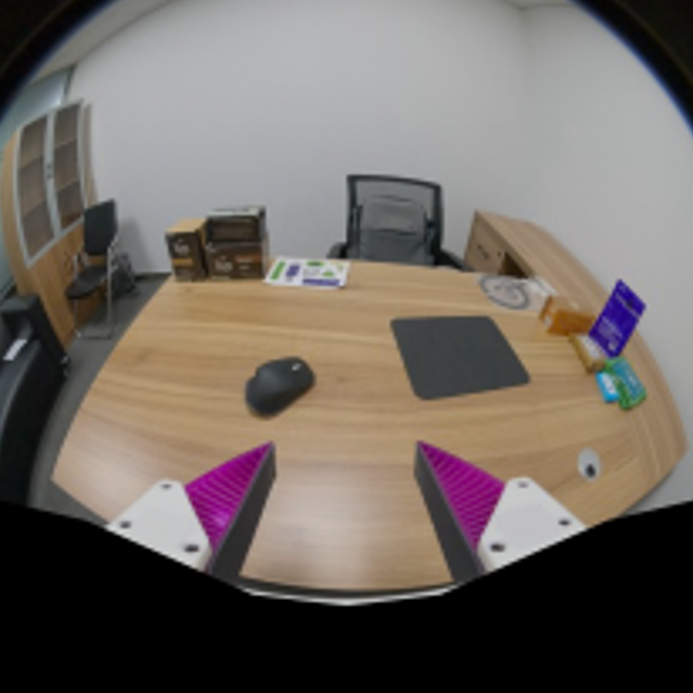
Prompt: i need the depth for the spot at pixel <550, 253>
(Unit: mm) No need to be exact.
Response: 1041

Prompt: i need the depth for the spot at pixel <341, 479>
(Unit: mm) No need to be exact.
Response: 360

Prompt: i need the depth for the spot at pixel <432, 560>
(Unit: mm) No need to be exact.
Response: 276

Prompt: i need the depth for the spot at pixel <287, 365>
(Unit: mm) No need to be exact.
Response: 447

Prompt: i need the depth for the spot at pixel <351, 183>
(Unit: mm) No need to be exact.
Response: 1102

